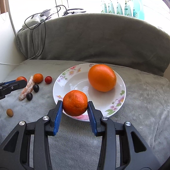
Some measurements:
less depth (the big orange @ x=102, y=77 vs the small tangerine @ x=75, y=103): the small tangerine
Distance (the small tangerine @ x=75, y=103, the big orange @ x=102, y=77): 9.5 cm
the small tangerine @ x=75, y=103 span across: 3.5 cm
